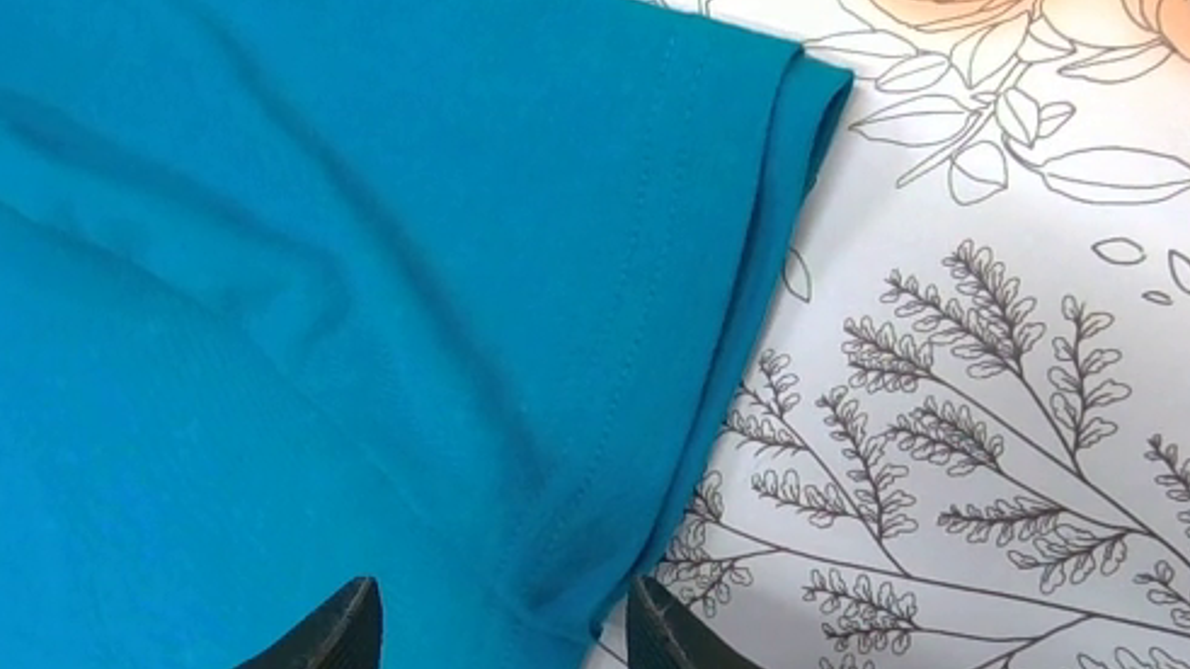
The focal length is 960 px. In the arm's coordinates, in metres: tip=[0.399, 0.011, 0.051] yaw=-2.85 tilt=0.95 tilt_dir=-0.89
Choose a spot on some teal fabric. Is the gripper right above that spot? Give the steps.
Teal fabric: pixel (221, 253)
Spot straight below the gripper: (571, 579)
Offset right in the picture ≈ -0.084 m
Offset up in the picture ≈ 0.067 m
Picture right, in the arm's axes = (cos(yaw), sin(yaw)) = (cos(-2.85), sin(-2.85)) = (-0.958, -0.287)
Picture up, in the arm's axes = (-sin(yaw), cos(yaw)) = (0.287, -0.958)
Move = offset right × picture right + offset up × picture up = -0.084 × (-0.958, -0.287) + 0.067 × (0.287, -0.958) = (0.100, -0.040) m
New position = tip + move = (0.399, 0.011) + (0.100, -0.040) = (0.499, -0.029) m
Distance to move = √(0.100² + (-0.040)²) = 0.108 m
Lined up (within 0.02 m)? 0.108 ≥ 0.02, so no
